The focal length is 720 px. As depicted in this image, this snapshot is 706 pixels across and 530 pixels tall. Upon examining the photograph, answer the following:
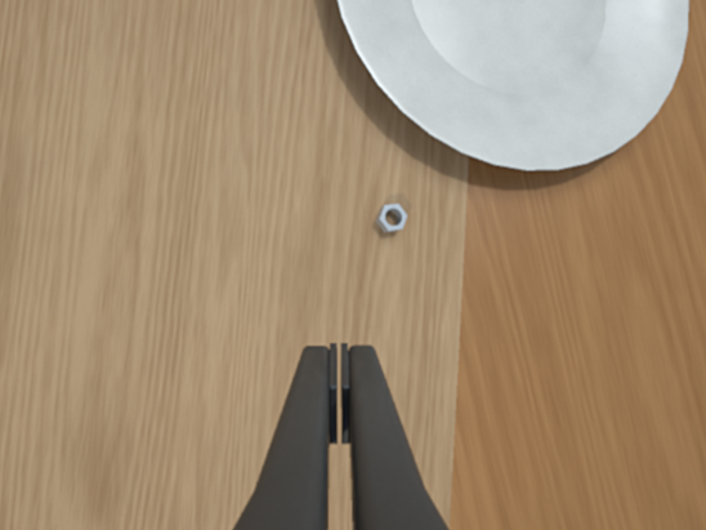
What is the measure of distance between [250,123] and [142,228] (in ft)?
0.24

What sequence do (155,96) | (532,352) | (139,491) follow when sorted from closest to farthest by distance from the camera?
(139,491)
(155,96)
(532,352)

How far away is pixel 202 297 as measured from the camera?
335 mm

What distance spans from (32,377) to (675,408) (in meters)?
0.33

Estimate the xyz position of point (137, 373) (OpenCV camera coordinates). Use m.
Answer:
(-0.097, 0.049, 0.324)

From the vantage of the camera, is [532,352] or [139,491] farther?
[532,352]

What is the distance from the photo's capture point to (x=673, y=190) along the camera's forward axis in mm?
413

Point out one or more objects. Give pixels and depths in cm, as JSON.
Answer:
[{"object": "plate", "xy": [521, 52], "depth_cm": 39.1}, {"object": "nut", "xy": [398, 214], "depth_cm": 36.3}]

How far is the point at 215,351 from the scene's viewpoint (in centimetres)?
33.4

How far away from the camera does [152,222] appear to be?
333 millimetres

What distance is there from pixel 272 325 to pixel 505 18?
0.21m

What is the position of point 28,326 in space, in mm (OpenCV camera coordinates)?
(-142, 27, 314)

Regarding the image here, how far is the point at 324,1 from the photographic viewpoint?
1.208 feet

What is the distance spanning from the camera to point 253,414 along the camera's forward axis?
336 millimetres

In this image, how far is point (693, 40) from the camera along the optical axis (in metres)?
0.43

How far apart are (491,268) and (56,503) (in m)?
0.23

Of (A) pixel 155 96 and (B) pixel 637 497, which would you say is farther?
(B) pixel 637 497

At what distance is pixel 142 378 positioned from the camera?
12.77 inches
